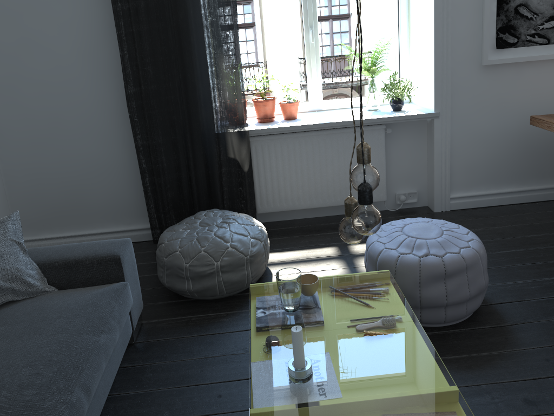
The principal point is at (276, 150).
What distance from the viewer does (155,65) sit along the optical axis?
312 cm

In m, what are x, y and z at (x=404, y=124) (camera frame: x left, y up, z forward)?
(-0.96, 0.20, 3.58)

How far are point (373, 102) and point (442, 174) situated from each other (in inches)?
29.4

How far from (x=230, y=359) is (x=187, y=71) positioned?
1.82 meters

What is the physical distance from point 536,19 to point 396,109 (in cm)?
112

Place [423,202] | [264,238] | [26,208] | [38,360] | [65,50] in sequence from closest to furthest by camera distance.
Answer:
[38,360]
[264,238]
[65,50]
[26,208]
[423,202]

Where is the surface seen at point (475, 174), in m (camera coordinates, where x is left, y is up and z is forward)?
(-1.49, -0.17, 3.59)

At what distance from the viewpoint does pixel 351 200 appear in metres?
1.25

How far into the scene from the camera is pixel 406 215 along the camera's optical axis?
360 cm

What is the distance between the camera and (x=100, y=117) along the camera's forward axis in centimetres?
333

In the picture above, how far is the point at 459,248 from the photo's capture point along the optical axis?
2.27 meters

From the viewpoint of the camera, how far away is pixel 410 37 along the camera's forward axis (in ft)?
12.4

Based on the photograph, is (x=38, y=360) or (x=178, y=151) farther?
(x=178, y=151)

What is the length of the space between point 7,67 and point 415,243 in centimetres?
284

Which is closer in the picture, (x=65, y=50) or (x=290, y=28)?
(x=65, y=50)

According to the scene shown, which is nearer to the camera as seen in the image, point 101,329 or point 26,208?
point 101,329

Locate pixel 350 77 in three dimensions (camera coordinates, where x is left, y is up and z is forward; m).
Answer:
(-0.60, 0.60, 3.85)

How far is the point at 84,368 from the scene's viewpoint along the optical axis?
165 centimetres

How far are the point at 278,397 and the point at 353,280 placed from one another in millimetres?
3010

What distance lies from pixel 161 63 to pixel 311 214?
160 centimetres

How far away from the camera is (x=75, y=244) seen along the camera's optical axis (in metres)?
2.37

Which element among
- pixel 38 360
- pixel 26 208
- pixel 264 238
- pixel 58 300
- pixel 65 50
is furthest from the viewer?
pixel 26 208

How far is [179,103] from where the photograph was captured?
320cm
